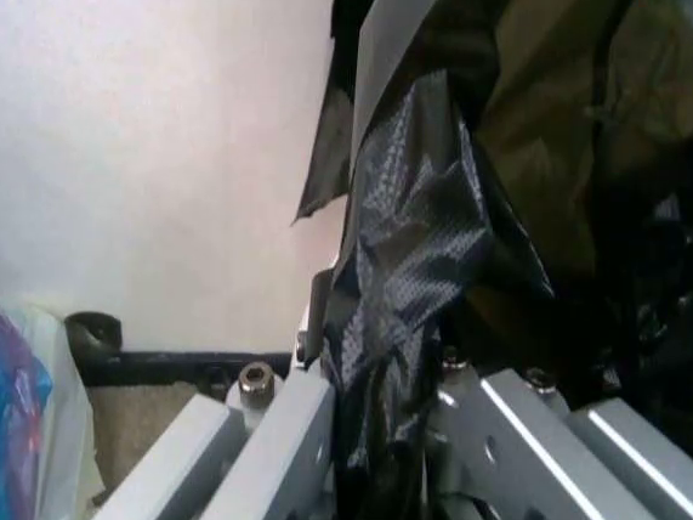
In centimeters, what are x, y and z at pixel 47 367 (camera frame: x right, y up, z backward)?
(-31.8, -8.6, -40.6)

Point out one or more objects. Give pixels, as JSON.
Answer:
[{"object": "crinkled garbage bag", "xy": [404, 271]}]

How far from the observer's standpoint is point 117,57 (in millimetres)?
326

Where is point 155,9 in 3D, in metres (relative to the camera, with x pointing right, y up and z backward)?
(-0.153, 0.151, -0.311)

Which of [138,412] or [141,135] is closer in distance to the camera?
[141,135]

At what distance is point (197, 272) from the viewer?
1.522ft

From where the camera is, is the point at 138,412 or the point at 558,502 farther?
the point at 138,412

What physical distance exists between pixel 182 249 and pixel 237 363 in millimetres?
165

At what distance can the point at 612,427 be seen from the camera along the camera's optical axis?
0.245 ft

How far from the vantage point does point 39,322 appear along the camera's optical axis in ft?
1.43

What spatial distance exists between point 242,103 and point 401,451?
0.33 meters

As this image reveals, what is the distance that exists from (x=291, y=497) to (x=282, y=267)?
1.364 feet

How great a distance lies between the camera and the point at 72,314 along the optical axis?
1.548 feet

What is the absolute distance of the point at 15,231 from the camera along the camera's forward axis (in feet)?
1.31

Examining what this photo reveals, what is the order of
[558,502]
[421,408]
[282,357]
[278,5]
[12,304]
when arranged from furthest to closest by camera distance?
[282,357], [12,304], [278,5], [421,408], [558,502]

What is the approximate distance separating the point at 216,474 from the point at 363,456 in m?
0.03

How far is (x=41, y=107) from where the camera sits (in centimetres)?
33.7

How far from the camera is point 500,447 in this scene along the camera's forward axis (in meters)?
0.08
